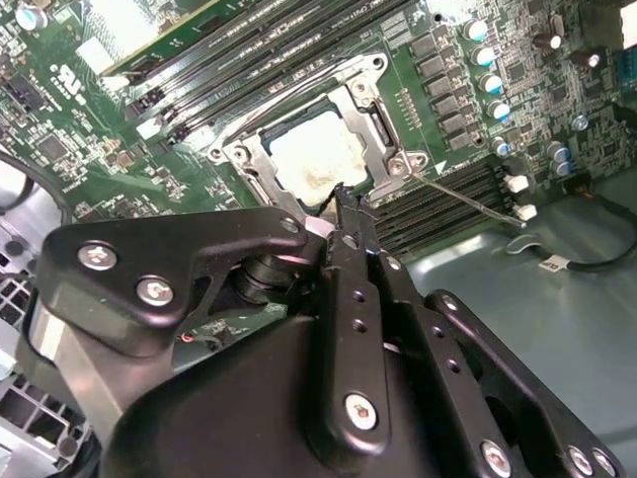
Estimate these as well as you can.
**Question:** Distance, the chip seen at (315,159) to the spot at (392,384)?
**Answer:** 0.15 m.

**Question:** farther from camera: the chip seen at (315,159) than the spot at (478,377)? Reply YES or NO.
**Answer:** YES.

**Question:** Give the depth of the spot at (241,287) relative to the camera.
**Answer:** 0.11 m.

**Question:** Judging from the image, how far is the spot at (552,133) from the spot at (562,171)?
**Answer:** 0.02 m.

